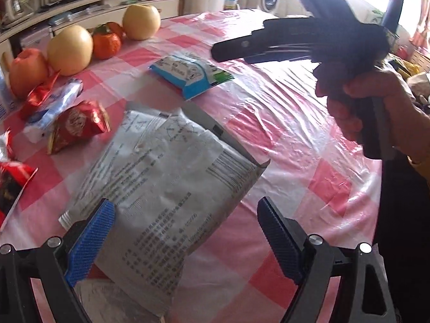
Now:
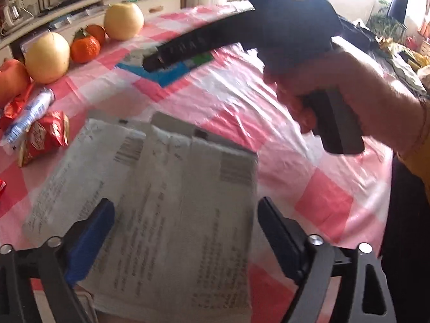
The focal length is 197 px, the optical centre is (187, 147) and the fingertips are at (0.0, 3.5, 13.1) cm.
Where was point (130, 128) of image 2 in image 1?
[174, 119]
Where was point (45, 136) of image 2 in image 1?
[85, 123]
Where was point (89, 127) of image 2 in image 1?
[131, 117]
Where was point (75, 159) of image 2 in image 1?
[123, 146]
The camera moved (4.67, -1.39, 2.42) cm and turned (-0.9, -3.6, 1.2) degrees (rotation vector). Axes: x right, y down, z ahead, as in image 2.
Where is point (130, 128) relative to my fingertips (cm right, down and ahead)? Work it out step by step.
Match in image 1: (174, 119)
Lens distortion: small
Without the rotation = (174, 119) rotated by (0.9, 3.6, -1.2) degrees = (186, 116)
Shift in x = 186 − 130 = 56 px
Pixels from centre = 186 − 187 = -1 px
Depth = (focal length × move right − pixels from centre × move ahead) / shift = (197 × 4.67 − (-1) × 2.42) / 56 = (919.99 − (-2.42)) / 56 = 922.41 / 56 = 16.5 cm
Right of the camera ≈ -5.0 cm
Down from the camera ≈ -1.6 cm
From the fingertips = (right, down, depth) − fingertips = (-5.0, -1.6, 16.5) − (0.0, 3.5, 13.1) = (-5.0, -5.1, 3.4) cm
Between the fingers? no
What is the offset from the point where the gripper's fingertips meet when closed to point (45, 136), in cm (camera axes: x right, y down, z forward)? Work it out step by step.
Match in image 1: (85, 123)
Lens distortion: too large to triangulate
Depth by eye ≈ 15.1 cm
Right of the camera ≈ -13.4 cm
Down from the camera ≈ -1.0 cm
From the fingertips = (right, down, depth) − fingertips = (-13.4, -1.0, 15.1) − (0.0, 3.5, 13.1) = (-13.4, -4.5, 2.0) cm
Between the fingers? no
